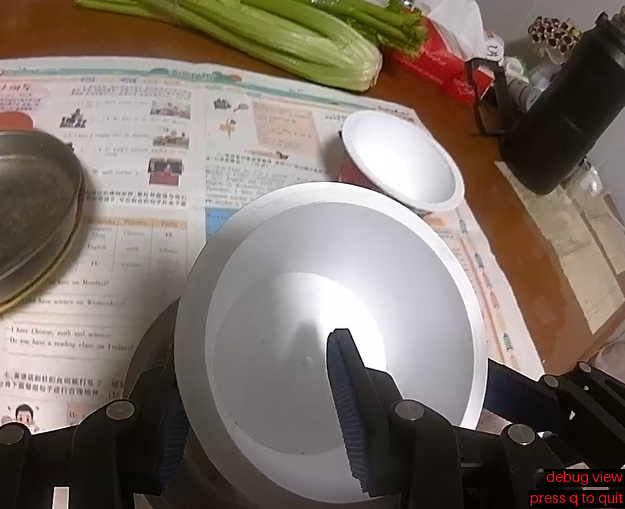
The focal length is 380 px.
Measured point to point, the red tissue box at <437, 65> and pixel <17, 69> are 53.1 centimetres apart.
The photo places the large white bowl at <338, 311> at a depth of 15.7 centimetres.
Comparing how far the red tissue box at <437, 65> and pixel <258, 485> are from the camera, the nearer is pixel <258, 485>.
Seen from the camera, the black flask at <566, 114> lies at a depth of 37.5 centimetres.
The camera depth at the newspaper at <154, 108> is 28.3 centimetres.
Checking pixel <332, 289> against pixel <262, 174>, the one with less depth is pixel <332, 289>.
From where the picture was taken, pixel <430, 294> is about 14.3 centimetres away.
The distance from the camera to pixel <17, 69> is 25.4 centimetres.
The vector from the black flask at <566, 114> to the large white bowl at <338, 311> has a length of 42.7 centimetres.
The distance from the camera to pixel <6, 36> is 27.6 centimetres.
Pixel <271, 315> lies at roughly 14.5 centimetres from the camera.
